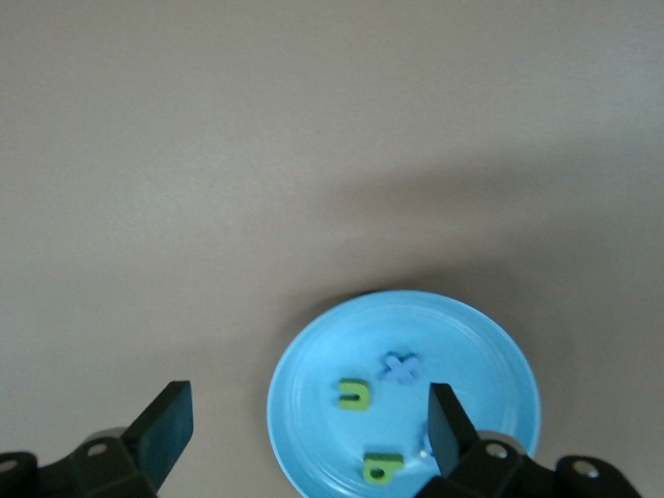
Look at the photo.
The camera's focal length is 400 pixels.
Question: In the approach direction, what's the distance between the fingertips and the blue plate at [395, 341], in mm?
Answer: Approx. 143 mm.

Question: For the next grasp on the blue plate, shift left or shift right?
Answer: Right.

